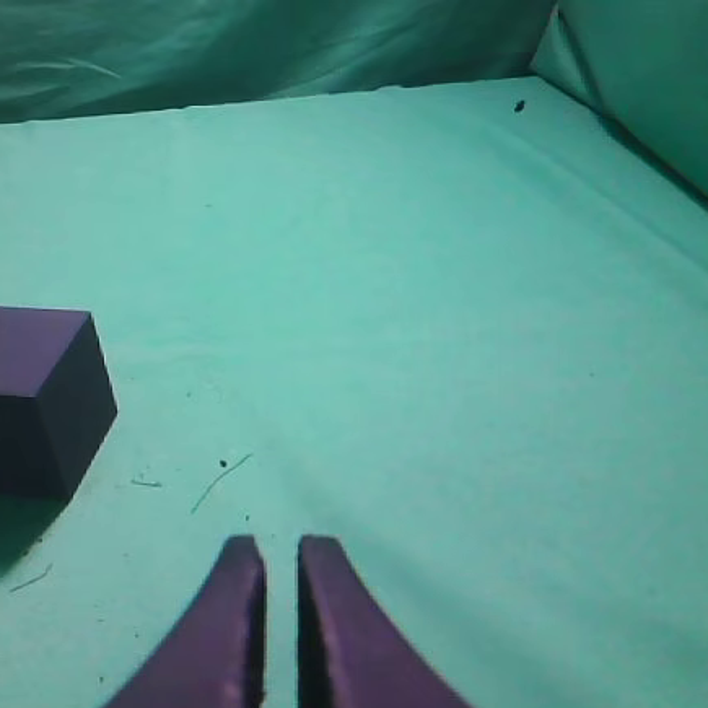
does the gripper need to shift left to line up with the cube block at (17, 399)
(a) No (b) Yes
(b) Yes
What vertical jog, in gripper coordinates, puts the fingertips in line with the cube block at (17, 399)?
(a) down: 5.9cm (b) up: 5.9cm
(a) down: 5.9cm
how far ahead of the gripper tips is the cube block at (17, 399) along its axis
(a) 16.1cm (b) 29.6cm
(a) 16.1cm
